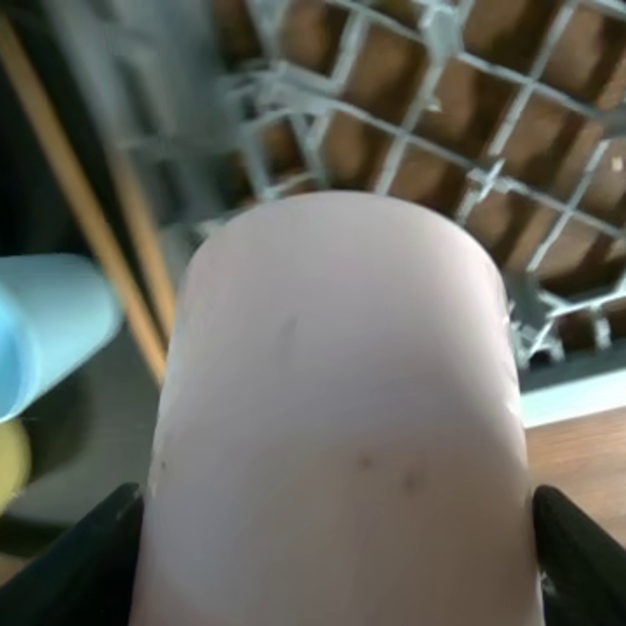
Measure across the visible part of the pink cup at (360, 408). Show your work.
True span: about 5.5 cm
Endpoints: (159, 408), (519, 408)
Span in the image = 519 - 159 = 360 px
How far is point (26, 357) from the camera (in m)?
0.245
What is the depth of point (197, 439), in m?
0.076
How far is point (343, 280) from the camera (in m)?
0.080
